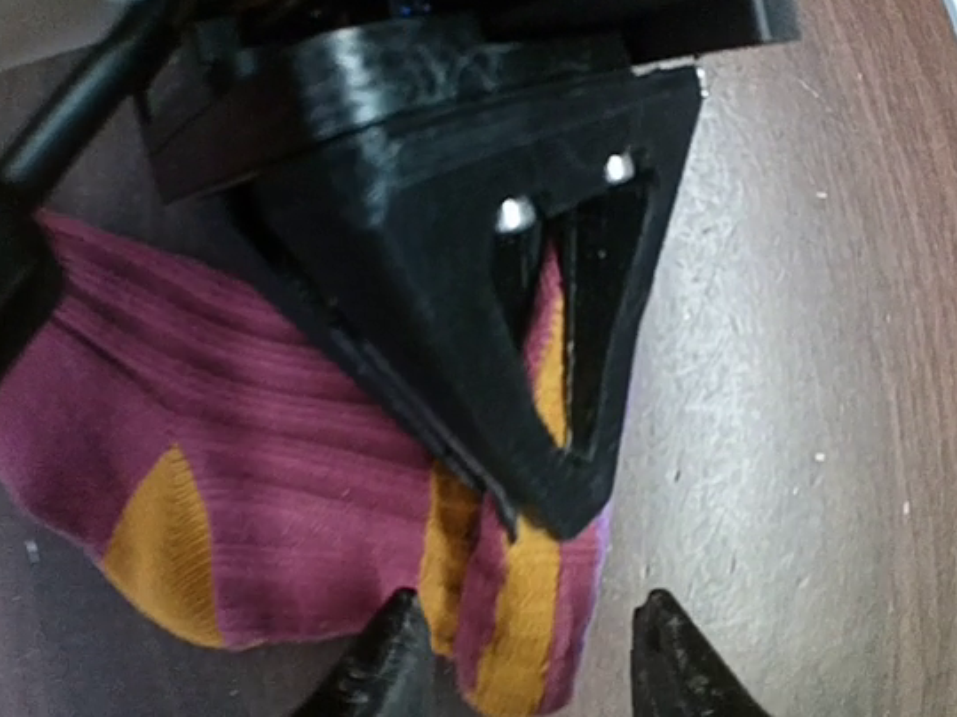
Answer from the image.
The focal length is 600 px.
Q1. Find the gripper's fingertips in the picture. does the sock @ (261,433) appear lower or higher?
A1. higher

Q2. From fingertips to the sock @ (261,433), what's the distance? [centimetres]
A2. about 6.6 cm

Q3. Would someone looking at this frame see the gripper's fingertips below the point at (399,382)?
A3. yes

